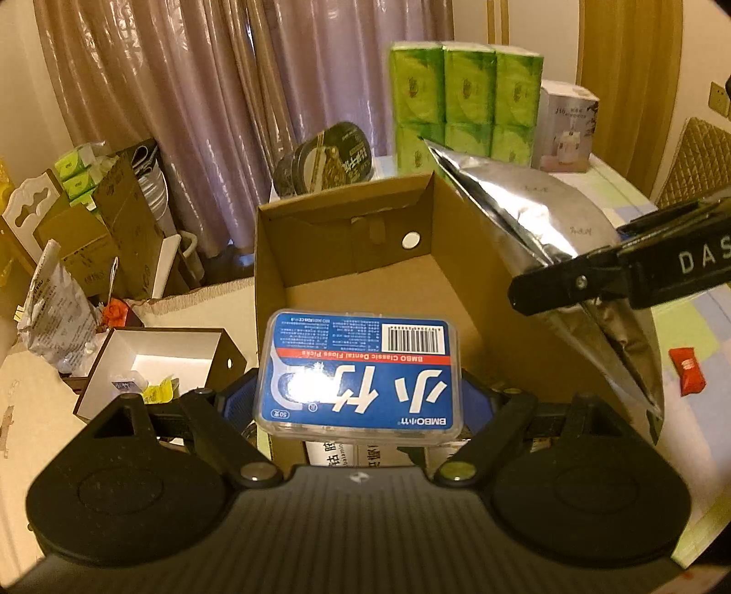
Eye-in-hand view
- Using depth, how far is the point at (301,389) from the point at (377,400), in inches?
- It's about 1.1 in.
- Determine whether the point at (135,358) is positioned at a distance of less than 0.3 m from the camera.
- No.
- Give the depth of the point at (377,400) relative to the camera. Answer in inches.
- Maybe 4.5 in.
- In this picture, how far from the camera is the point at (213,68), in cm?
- Depth: 102.9 cm.
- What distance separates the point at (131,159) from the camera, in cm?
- Roughly 100.5 cm.
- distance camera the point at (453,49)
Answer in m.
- The camera is 0.374 m from the point at (453,49).
